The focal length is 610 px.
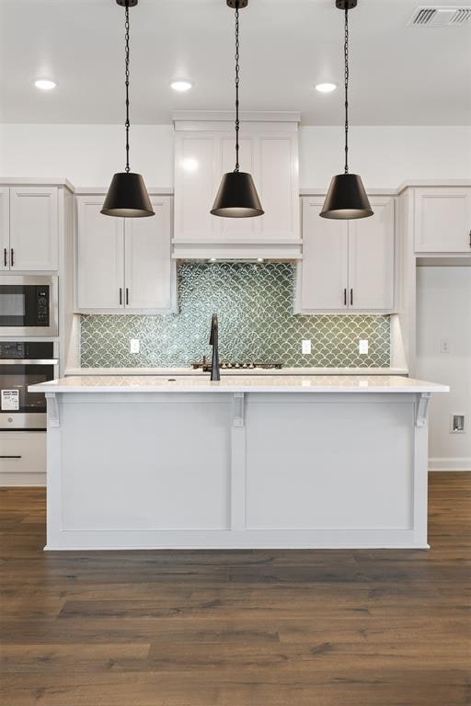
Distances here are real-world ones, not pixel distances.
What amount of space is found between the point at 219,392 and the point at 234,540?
32.1 inches

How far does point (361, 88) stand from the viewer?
178 inches

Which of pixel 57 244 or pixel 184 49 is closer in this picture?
pixel 184 49

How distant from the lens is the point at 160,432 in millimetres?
3330

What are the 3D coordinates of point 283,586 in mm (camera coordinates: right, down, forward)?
(227, 1094, 2840)

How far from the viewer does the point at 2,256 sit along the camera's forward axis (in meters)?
4.82

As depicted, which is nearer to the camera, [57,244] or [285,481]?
[285,481]

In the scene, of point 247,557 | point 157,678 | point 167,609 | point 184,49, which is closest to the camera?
point 157,678

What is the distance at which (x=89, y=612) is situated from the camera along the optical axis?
2.57 metres

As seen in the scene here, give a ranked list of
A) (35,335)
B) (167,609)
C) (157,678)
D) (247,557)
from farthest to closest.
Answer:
(35,335), (247,557), (167,609), (157,678)

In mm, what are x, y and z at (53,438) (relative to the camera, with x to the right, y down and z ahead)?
(-996, 471, 3316)

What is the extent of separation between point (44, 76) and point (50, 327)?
6.04 ft

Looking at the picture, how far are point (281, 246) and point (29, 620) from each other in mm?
3390

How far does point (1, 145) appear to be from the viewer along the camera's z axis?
209 inches

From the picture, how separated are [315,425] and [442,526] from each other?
119 cm

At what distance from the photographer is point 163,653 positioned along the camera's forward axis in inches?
88.2

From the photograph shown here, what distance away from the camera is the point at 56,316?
4.80 meters

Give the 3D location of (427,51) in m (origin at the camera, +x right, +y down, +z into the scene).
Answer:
(1.25, -1.97, 3.95)

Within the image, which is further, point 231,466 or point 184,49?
point 184,49

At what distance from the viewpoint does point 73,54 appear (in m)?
3.98

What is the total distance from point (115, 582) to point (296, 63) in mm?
3440

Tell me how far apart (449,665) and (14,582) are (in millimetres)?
1971

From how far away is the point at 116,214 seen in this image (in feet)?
11.4
